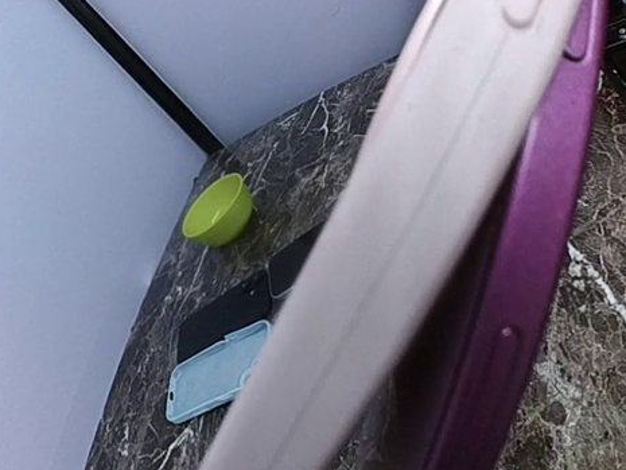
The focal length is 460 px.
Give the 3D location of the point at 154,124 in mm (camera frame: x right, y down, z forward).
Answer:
(-324, -225, 888)

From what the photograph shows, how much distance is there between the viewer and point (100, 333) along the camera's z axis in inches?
25.87

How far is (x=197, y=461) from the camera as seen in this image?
0.409m

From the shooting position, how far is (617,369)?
9.29 inches

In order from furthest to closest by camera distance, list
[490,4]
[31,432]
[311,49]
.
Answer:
[311,49] > [31,432] > [490,4]

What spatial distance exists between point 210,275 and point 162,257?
0.606 ft

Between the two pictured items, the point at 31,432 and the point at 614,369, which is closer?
the point at 614,369

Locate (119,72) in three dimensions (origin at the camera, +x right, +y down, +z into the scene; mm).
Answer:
(-396, -331, 846)

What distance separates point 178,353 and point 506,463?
15.93 inches

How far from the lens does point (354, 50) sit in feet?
2.616

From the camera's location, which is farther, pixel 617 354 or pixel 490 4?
pixel 617 354

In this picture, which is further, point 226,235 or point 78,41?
point 78,41

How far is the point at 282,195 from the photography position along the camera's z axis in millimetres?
630

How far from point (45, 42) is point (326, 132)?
1.828ft

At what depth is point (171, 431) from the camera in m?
0.459

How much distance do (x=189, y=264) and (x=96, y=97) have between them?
1.283 feet

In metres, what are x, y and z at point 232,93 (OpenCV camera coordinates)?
(-0.168, -0.290, 0.914)

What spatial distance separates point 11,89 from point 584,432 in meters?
0.861

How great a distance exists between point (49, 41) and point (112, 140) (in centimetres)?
23.5

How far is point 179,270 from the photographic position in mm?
686

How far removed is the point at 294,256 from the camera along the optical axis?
512 mm

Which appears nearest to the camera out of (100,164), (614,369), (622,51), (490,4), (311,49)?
(490,4)

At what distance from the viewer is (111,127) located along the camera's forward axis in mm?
796
